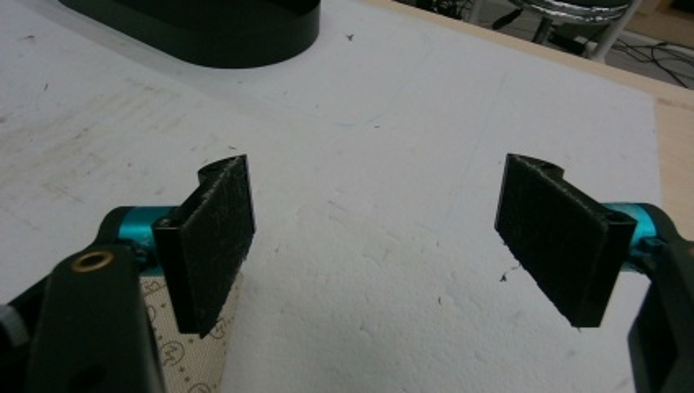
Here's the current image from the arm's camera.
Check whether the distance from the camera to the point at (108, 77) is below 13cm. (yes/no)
no

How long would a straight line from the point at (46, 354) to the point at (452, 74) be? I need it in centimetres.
~31.7cm

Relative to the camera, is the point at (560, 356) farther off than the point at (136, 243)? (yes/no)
yes

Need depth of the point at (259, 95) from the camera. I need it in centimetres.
~26.8cm

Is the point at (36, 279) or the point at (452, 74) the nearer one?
the point at (36, 279)

